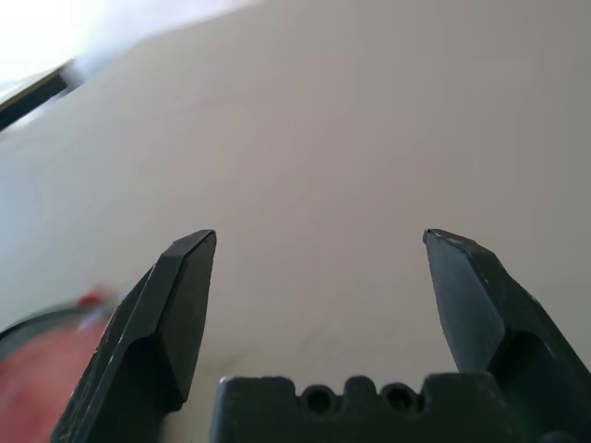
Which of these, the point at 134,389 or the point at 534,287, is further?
the point at 534,287

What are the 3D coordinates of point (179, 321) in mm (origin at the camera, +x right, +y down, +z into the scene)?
(-27, 24, 87)

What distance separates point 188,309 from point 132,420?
29 mm

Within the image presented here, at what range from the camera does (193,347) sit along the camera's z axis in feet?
0.313

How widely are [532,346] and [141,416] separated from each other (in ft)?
0.266

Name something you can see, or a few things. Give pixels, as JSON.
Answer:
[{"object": "red case", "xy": [42, 356]}]

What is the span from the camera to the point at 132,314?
8.0 centimetres

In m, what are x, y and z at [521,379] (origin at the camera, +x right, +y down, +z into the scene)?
(0.048, 0.033, 0.075)

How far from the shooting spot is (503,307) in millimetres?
78

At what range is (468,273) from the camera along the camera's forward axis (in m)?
0.091

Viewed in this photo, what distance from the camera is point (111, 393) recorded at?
0.213 feet

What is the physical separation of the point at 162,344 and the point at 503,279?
3.13 inches

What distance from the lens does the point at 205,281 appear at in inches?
4.30

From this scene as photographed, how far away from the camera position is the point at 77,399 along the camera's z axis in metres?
0.064

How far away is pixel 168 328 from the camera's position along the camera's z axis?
0.264 feet

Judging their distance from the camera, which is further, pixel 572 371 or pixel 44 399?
pixel 44 399

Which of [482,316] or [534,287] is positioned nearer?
[482,316]
